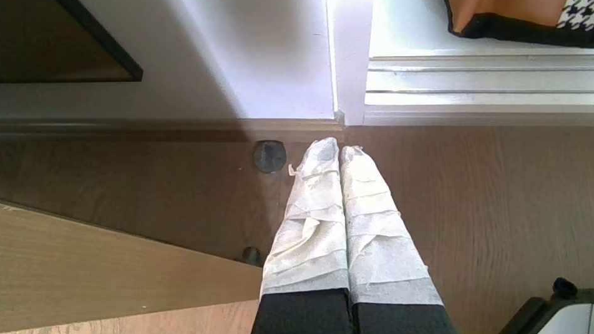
Q: quick check: the light wood hinged door @ [22, 253] or the round doorstop @ [270, 156] closer to cam?
A: The light wood hinged door.
Q: I'm checking: the point at [12, 38] further than 30 cm from the camera? (yes/no)
A: Yes.
Q: Which one is deeper in the image, the point at [45, 67] or the point at [551, 321]?
A: The point at [45, 67].
Q: The point at [478, 212]: more than 40 cm from the lens or not? (yes/no)
A: Yes.
Q: Please determine how far apart the light wood hinged door @ [22, 253] and the round doorstop @ [270, 156] are.
A: 60.3 cm.
Q: Which of the two, the point at [299, 80] or the point at [224, 48], is further from the camera?
A: The point at [299, 80].
